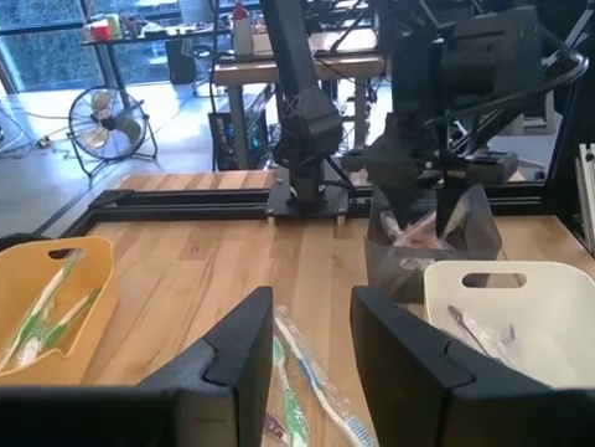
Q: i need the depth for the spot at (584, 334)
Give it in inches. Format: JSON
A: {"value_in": 13.8}
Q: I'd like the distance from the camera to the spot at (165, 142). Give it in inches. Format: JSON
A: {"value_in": 140.2}
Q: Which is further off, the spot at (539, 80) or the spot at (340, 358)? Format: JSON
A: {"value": "spot at (340, 358)"}
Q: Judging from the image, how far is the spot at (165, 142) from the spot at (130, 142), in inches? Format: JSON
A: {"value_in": 14.7}
